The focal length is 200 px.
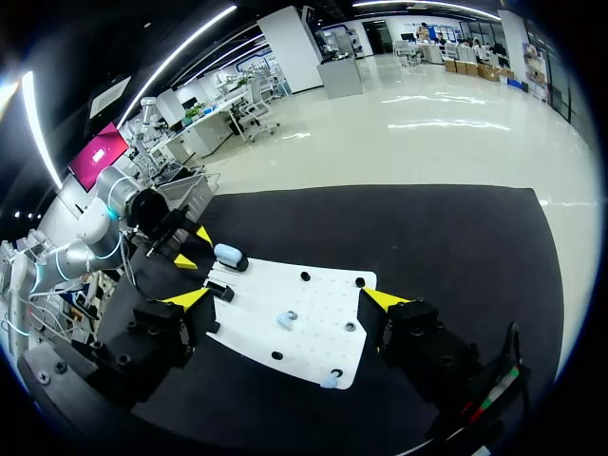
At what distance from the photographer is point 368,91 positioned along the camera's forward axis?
3058 mm

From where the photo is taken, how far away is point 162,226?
1.049 ft

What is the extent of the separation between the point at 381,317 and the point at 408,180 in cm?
154.2

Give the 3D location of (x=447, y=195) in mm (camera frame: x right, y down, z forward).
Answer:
(279, -48, 281)

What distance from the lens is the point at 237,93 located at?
354.0 cm

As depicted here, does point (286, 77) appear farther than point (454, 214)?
Yes

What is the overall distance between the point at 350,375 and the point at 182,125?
4572mm

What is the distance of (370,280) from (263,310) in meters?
0.160

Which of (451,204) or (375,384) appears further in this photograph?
(451,204)

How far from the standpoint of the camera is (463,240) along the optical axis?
0.723 ft

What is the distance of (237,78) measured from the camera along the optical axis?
361.6 cm

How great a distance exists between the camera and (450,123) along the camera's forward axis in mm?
1566

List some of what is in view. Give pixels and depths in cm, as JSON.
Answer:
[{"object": "plate", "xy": [313, 328], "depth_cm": 23.4}]

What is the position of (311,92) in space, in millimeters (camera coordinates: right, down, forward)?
(457, -3224, 4258)

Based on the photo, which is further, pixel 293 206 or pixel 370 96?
pixel 370 96

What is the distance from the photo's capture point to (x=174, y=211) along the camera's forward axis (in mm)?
345

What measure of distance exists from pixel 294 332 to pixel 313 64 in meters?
5.210

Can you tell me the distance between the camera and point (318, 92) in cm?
405.7
